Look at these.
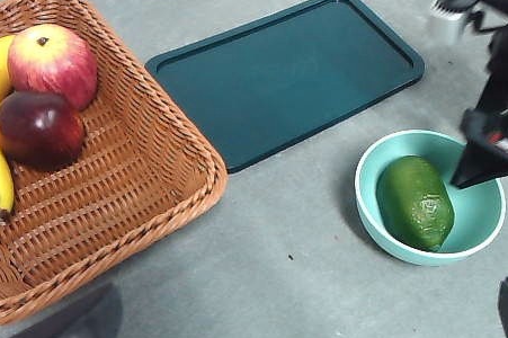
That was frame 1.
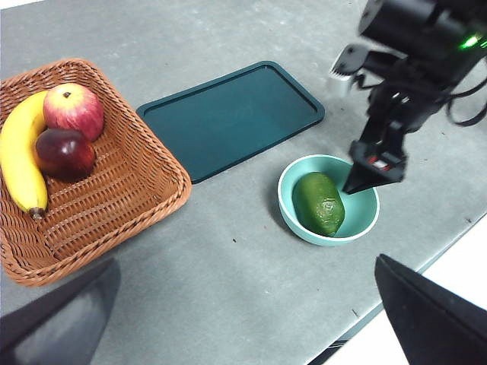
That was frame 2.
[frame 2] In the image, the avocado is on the right.
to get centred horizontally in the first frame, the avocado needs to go left.
